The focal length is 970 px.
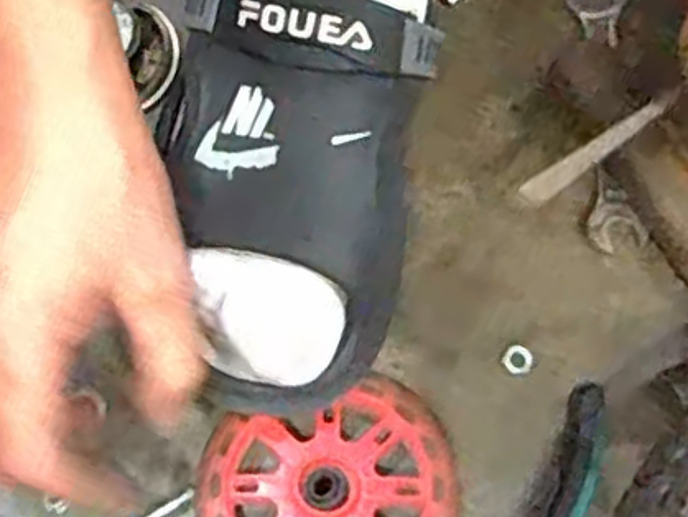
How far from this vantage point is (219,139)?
15.35 inches

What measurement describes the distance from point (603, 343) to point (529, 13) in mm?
175

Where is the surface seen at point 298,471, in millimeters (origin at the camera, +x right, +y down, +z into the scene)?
(-19, 87, 391)

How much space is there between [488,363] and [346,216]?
9.9 centimetres

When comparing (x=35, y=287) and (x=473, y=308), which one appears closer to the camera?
(x=35, y=287)

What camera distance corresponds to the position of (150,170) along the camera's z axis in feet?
1.031

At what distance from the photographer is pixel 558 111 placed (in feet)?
1.551

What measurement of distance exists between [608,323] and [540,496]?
0.269 feet

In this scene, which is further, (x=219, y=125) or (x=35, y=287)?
(x=219, y=125)

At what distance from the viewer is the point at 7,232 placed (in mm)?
296

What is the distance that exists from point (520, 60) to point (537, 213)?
0.085 metres

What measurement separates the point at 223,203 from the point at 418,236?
0.350 ft

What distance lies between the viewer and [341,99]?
0.378 meters

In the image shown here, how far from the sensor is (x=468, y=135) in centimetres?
47.2

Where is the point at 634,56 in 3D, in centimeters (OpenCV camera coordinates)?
(14.0, -9.7, 48.1)

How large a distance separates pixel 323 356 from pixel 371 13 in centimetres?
13.1

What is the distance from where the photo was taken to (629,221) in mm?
446

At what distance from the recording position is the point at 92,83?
12.01 inches

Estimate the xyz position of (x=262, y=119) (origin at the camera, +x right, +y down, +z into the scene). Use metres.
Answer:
(-0.032, -0.055, 0.383)

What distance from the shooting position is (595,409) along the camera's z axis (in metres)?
0.403

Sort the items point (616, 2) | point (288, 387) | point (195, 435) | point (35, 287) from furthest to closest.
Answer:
1. point (616, 2)
2. point (195, 435)
3. point (288, 387)
4. point (35, 287)

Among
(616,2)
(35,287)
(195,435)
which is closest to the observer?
(35,287)

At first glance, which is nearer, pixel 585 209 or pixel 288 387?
pixel 288 387
